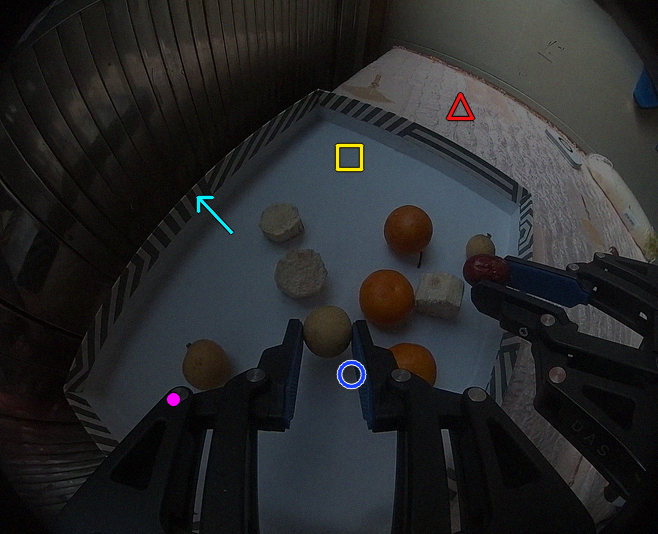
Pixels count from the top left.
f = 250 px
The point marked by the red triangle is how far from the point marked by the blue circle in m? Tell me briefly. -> Roughly 0.395 meters in a straight line.
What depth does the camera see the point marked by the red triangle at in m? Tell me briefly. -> Maybe 0.288 meters.
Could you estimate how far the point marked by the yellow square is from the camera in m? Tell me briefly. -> The camera is 0.209 meters from the point marked by the yellow square.
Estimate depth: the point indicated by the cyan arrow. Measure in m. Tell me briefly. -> Somewhere near 0.152 meters.
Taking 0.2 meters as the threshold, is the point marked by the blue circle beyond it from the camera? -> No
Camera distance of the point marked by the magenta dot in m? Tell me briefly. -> About 0.062 meters.
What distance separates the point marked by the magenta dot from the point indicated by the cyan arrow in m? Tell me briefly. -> About 0.133 meters.
